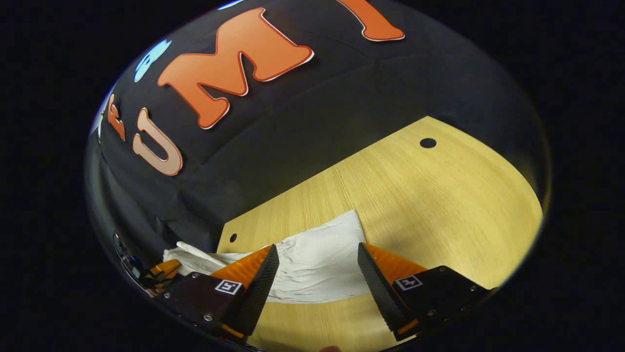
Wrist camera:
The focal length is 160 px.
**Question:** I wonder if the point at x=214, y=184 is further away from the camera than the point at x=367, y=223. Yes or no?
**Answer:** yes

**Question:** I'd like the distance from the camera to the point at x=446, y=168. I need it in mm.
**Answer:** around 293 mm

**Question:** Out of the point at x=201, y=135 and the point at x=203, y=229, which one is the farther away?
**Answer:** the point at x=203, y=229

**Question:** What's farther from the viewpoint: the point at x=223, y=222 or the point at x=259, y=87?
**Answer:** the point at x=223, y=222

